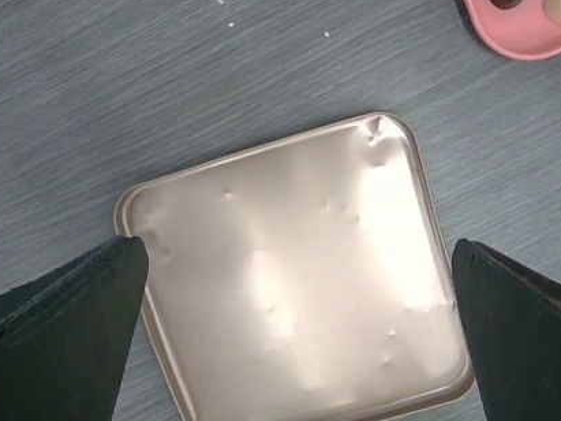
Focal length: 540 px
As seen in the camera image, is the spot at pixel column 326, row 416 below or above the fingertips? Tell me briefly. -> The spot at pixel column 326, row 416 appears below the fingertips in the camera image.
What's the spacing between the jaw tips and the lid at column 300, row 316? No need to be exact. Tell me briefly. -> approx 19 centimeters
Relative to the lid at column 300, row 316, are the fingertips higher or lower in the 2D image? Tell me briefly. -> In the 2D image, the fingertips appear higher than the lid at column 300, row 316.
